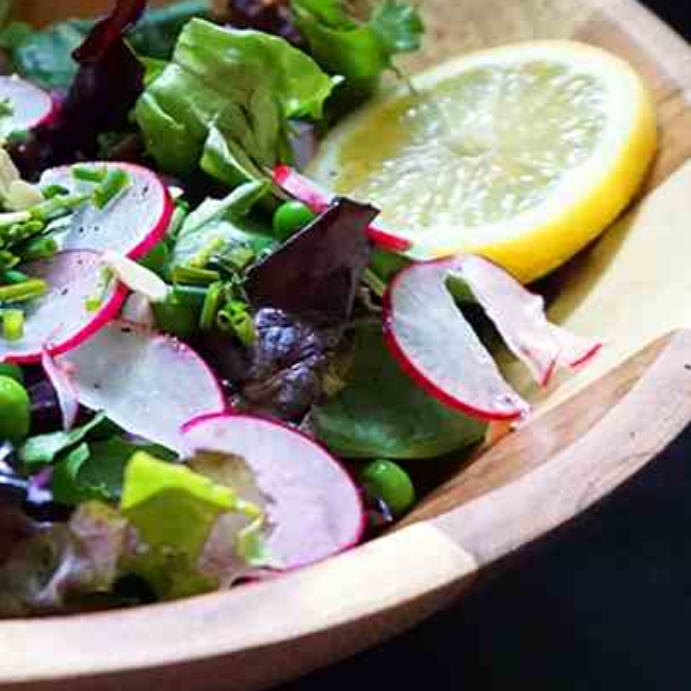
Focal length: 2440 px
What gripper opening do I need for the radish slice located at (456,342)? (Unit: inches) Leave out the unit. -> 1.3
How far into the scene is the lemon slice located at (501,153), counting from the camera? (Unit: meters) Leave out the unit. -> 0.450
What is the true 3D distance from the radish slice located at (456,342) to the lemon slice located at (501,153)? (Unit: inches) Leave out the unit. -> 2.2
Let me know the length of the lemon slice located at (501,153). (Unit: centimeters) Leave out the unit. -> 6.4
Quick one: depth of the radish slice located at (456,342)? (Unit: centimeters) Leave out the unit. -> 40.8
